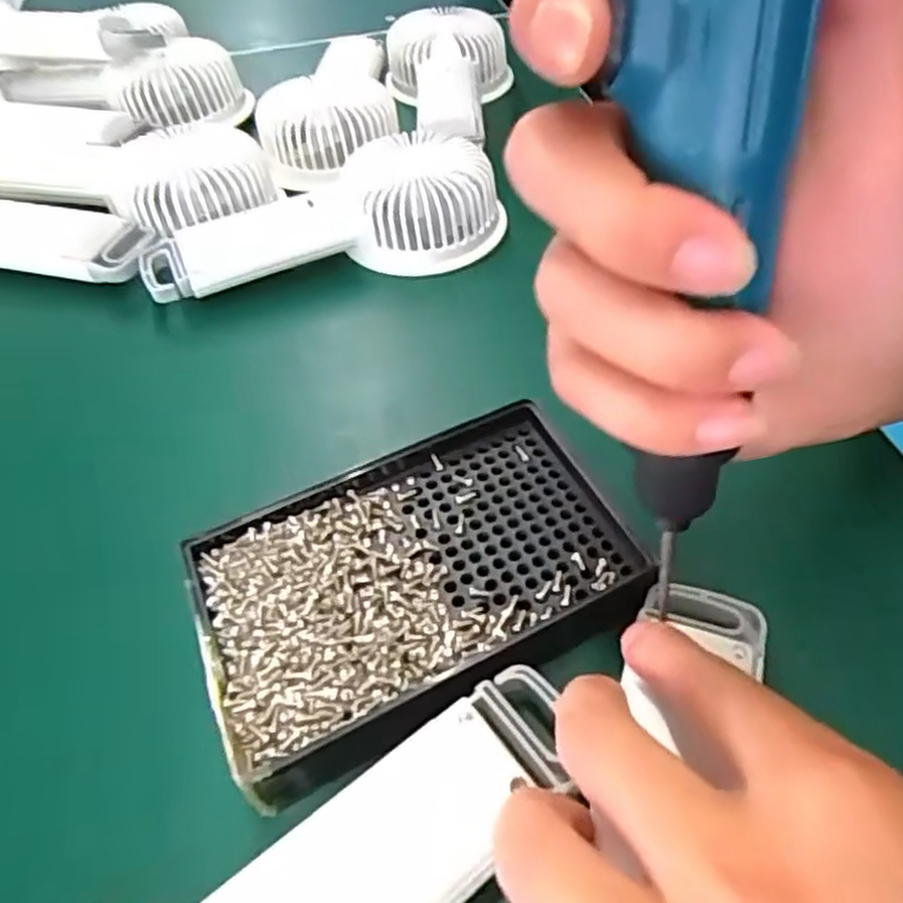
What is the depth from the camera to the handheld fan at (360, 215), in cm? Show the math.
Opposite edges: (140, 260), (508, 222)
True span across the line of sight ≈ 19.6 cm
Apparent span = √((508 − 140)² + (260 − 222)²) = 370 px
Focal length ≈ 760 px
Distance from the camera = focal length × true span / apparent span = 760 × 19.6 / 370 = 40.3 cm
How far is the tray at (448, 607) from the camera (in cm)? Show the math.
Opposite edges: (211, 708), (603, 497)
True span across the line of sight ≈ 15.2 cm
Apparent span = √((603 − 211)² + (708 − 497)²) = 445 px
Distance from the camera = focal length × true span / apparent span = 760 × 15.2 / 445 = 26.0 cm
